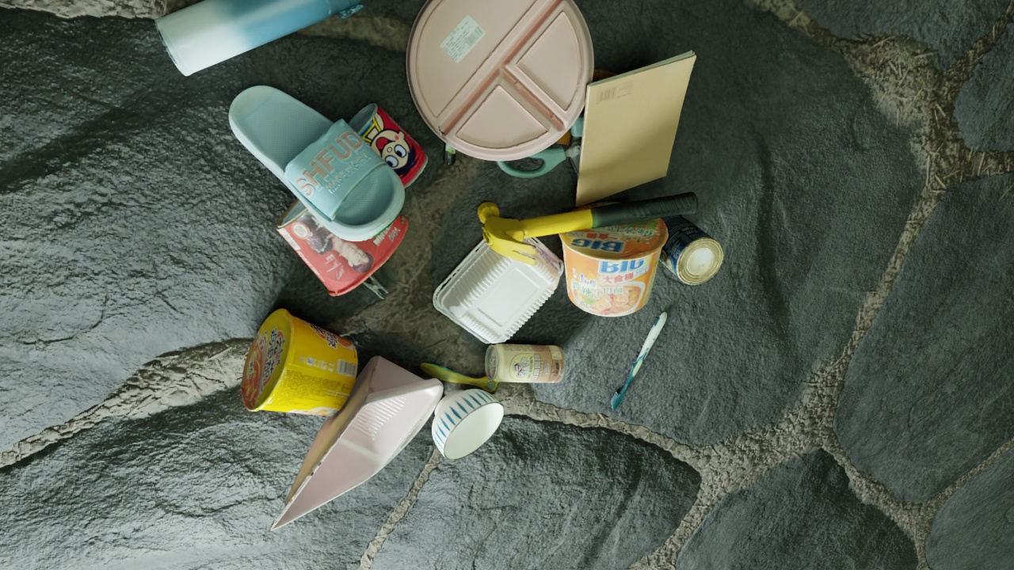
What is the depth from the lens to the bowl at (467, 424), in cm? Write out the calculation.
Edge pixels: (431, 423), (500, 423)
Real size across the line of sight: about 10.5 cm
Size in pixels = 500 - 431 = 69 px
Focal length: about 730 px
Depth = focal length * real size / size in pixels = 730 * 10.5 / 69 = 111.1 cm
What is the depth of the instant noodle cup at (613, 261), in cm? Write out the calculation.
Edge pixels: (559, 235), (668, 234)
Real size across the line of sight: about 15.5 cm
Size in pixels = sqrt((668 - 559)^2 + (235 - 234)^2) = 109 px
Depth = focal length * real size / size in pixels = 730 * 15.5 / 109 = 103.8 cm
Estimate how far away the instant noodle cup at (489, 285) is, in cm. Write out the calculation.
Edge pixels: (540, 240), (460, 327)
Real size across the line of sight: about 17.0 cm
Size in pixels = sqrt((540 - 460)^2 + (327 - 240)^2) = 118 px
Depth = focal length * real size / size in pixels = 730 * 17.0 / 118 = 105.2 cm
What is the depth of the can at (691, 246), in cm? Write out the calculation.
Edge pixels: (685, 217), (686, 284)
Real size across the line of sight: about 9.8 cm
Size in pixels = sqrt((686 - 685)^2 + (284 - 217)^2) = 67 px
Depth = focal length * real size / size in pixels = 730 * 9.8 / 67 = 106.8 cm
